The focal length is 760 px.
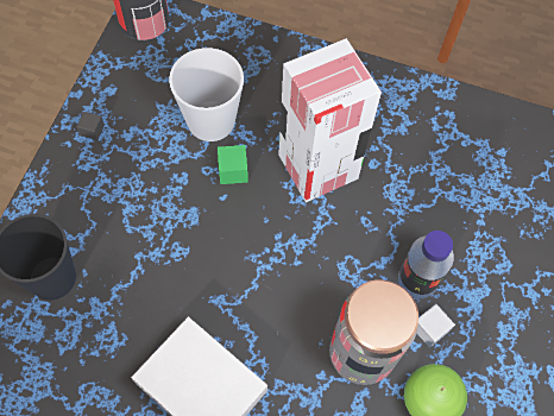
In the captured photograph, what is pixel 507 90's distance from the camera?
6.555ft

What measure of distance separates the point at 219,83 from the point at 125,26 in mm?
158

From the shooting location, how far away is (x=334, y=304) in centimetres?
86.8

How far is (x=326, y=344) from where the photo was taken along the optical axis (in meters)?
0.849

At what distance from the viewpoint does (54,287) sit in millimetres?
817

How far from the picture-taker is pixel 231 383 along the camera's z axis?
2.610ft

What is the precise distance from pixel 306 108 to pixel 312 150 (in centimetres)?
5.7

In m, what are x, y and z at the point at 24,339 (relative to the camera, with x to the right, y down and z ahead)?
(-0.277, 0.144, 0.844)

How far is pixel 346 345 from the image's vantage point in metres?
0.733

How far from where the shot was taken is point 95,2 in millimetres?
2083

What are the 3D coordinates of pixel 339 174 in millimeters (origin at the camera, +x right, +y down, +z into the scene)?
(73, -40, 892)

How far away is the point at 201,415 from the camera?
0.781 meters

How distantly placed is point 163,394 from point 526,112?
573mm

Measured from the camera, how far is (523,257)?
0.897 m

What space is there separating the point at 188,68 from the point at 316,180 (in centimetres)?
20.4

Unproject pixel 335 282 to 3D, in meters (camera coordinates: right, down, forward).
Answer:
(0.068, 0.086, 0.879)

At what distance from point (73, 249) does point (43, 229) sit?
2.74 inches
